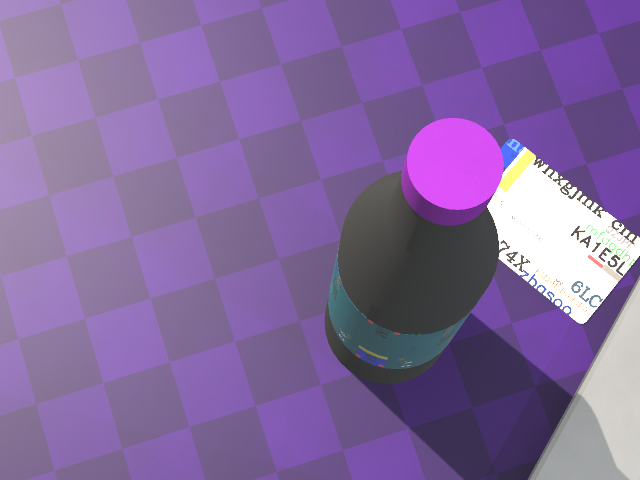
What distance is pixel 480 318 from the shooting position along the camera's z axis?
0.625 meters

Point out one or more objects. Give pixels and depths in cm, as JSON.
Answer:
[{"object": "card", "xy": [558, 235], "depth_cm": 63.7}]

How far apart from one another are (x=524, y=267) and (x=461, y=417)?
0.263ft

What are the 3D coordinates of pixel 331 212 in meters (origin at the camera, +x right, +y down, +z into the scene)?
(0.006, -0.013, 0.637)

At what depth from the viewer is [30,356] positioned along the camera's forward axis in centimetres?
61.1

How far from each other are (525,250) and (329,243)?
0.096 metres

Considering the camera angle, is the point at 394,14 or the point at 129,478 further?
the point at 394,14

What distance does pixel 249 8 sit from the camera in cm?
66.4

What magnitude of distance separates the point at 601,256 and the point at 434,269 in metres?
0.206

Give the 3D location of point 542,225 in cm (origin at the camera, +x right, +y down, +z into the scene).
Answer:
(10.9, -0.7, 63.8)

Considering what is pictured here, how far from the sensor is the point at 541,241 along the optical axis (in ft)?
2.087

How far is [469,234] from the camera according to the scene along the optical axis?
435mm

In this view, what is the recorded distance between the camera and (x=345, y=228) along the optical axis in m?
0.487

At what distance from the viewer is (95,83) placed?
650 mm

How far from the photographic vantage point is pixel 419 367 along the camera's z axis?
58.6cm

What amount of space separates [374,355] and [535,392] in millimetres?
101

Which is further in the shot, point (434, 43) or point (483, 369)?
point (434, 43)
